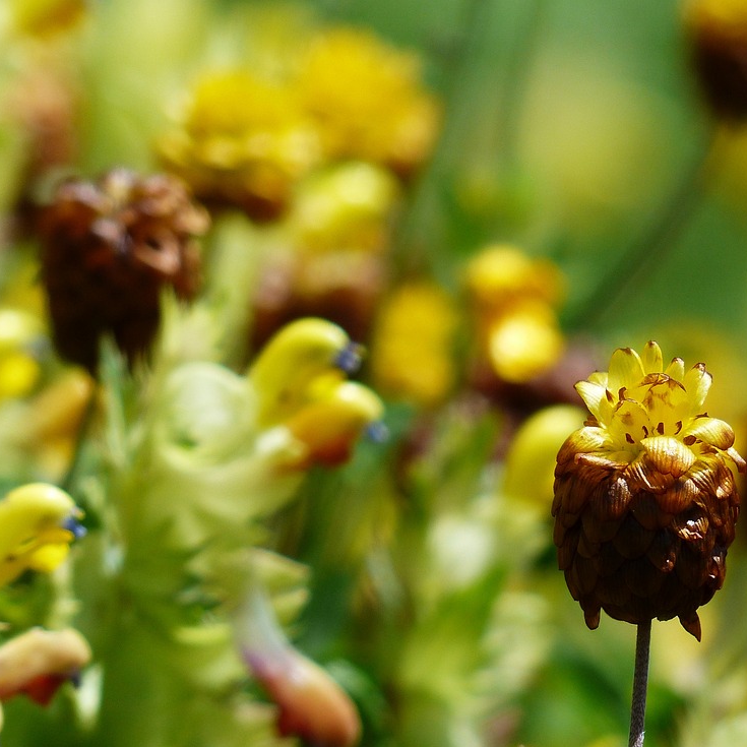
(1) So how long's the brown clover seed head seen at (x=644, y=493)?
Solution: 0.016 m
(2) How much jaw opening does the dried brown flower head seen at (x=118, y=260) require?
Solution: 0.012 m
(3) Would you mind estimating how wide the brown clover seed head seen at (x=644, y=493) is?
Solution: 0.010 m
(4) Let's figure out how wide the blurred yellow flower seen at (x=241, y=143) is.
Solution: 0.011 m
